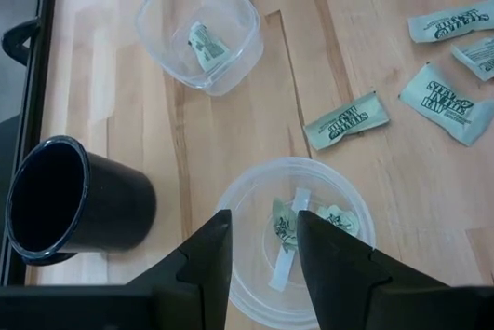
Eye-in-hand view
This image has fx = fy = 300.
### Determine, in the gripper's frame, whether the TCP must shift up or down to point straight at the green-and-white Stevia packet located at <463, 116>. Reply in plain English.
In the tool frame, pointing straight at the green-and-white Stevia packet located at <463, 116> requires the gripper to move up.

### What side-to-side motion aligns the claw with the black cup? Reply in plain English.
5.0 in to the left, more or less.

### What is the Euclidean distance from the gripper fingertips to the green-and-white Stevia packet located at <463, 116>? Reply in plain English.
I'd put it at 7.2 in.

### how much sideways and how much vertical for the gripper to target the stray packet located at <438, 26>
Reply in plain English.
Go 5.7 in to the right and 3.2 in up.

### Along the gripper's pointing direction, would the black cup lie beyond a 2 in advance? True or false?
true

